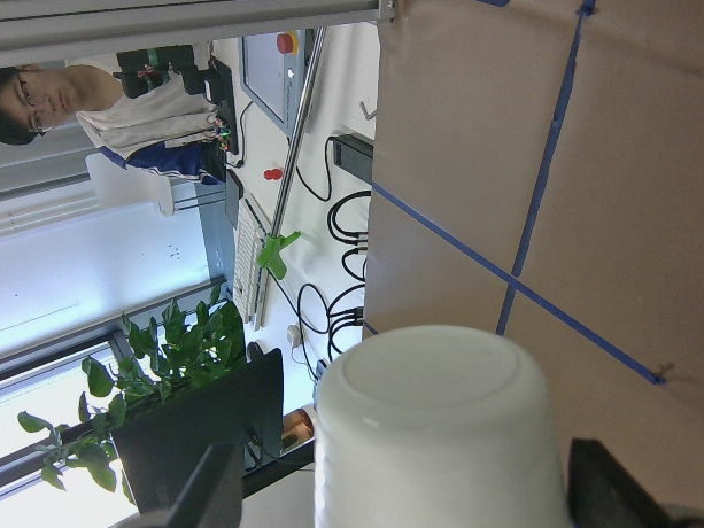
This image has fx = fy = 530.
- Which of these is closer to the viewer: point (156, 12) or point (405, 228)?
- Of point (156, 12) and point (405, 228), the lower depth value goes to point (156, 12).
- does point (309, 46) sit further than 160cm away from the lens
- no
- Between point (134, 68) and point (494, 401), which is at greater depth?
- Of point (134, 68) and point (494, 401), the camera is farther from point (134, 68).
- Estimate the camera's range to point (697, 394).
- Relative to the camera, point (697, 394) sits at a depth of 41.2cm.
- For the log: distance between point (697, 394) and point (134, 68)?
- Measured in 3D, the distance from point (697, 394) to point (134, 68) is 109.6cm.
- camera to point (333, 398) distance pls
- Point (333, 398) lies at roughly 12.6cm from the camera.
